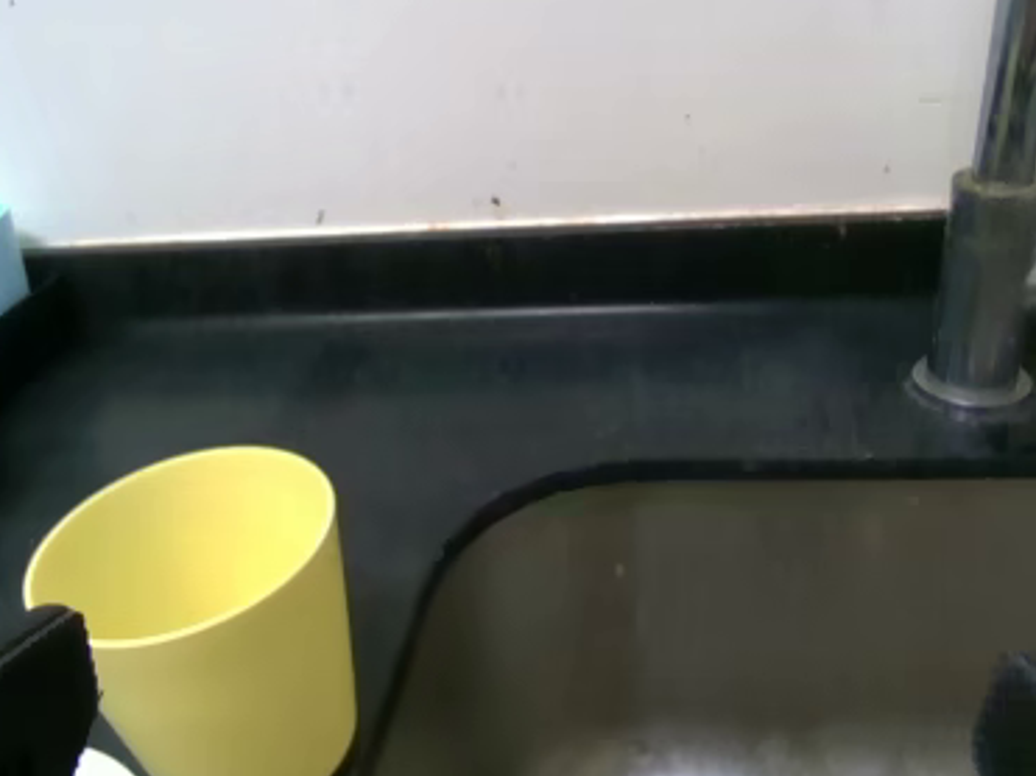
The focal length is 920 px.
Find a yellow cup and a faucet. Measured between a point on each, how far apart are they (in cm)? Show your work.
Yellow cup: pixel (194, 556), depth ≈ 26.9 cm
Faucet: pixel (1020, 266), depth ≈ 36.9 cm
Offset across the image ≈ 31.2 cm
Depth offset = 36.9 - 26.9 = 10.0 cm
Straight-line distance = √(offset across the image² + depth offset²) = √(31.2² + 10.0²) = 32.8 cm
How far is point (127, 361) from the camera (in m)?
0.496
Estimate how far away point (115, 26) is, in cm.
47.2
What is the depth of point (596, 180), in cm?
48.8
